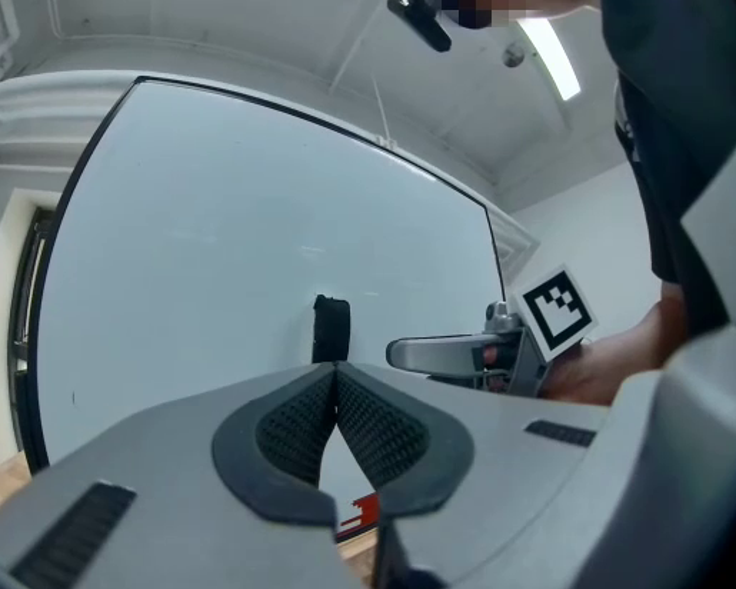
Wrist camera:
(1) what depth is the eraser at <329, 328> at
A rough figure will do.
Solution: Approximately 32 centimeters
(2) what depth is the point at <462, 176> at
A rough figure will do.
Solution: Approximately 238 centimeters
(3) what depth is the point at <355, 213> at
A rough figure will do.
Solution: Approximately 42 centimeters
